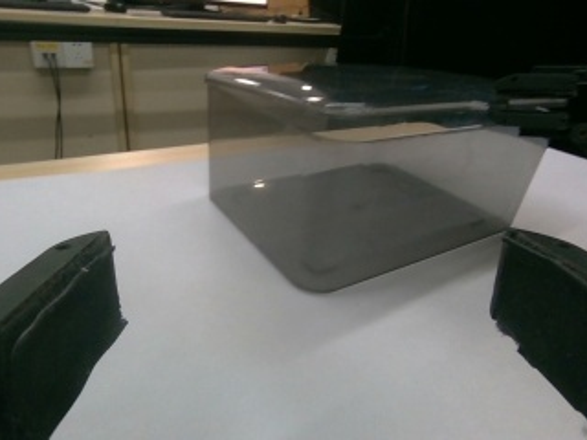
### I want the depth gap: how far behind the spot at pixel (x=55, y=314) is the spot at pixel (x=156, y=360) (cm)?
12.4 centimetres

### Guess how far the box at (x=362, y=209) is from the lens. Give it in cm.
22.8 centimetres

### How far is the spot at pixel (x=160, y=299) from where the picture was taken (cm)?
22.6 centimetres

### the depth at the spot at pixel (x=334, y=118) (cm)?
20.0 centimetres

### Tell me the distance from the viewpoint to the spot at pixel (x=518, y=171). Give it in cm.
30.7 centimetres

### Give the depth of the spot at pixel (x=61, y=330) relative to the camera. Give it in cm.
6.7 centimetres

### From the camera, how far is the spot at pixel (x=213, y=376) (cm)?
18.6 centimetres

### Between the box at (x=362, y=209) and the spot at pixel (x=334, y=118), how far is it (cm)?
5.6 centimetres

